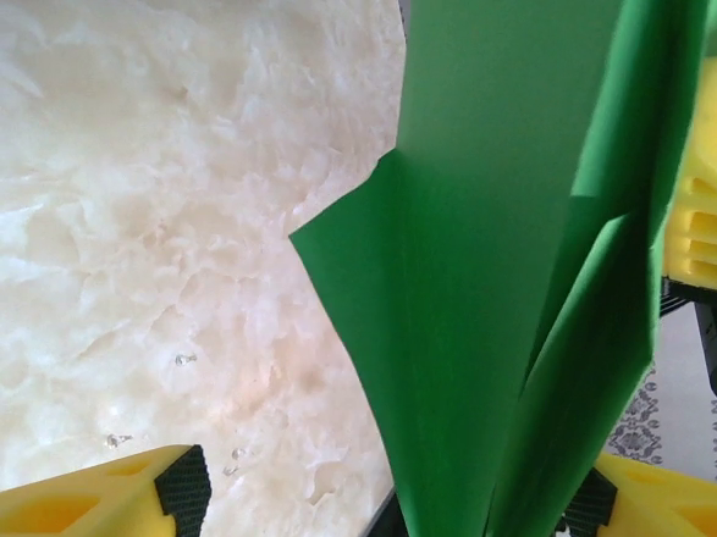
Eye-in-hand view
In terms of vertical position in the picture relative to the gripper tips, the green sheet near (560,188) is further up.
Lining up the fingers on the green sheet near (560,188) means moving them 2.6 cm right and 5.5 cm up.
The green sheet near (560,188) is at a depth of 7.2 cm.
